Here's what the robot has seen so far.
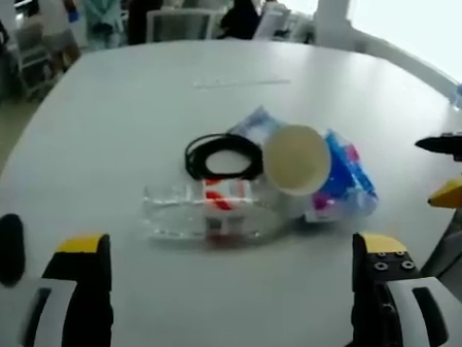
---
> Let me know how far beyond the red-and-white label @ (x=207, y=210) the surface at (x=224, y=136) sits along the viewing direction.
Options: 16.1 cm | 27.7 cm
16.1 cm
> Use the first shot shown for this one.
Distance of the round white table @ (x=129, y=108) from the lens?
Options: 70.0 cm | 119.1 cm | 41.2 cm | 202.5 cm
41.2 cm
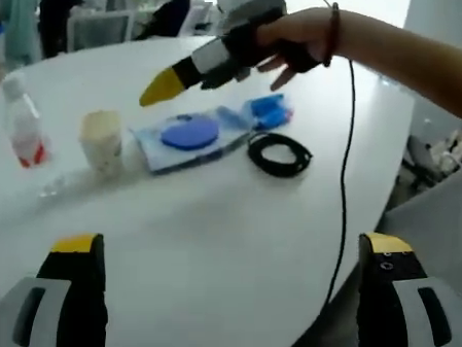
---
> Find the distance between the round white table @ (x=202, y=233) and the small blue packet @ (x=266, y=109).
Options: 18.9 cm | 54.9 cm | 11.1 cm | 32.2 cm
32.2 cm
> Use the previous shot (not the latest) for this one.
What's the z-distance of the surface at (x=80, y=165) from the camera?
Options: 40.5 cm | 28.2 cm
28.2 cm
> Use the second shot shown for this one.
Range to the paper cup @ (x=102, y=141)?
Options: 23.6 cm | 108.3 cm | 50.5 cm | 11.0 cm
23.6 cm
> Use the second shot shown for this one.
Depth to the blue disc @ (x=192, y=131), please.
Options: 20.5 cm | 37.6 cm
37.6 cm
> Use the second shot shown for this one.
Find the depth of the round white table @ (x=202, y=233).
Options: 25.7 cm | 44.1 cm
25.7 cm
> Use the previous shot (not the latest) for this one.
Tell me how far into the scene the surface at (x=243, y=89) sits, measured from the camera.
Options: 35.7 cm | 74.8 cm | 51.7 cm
51.7 cm
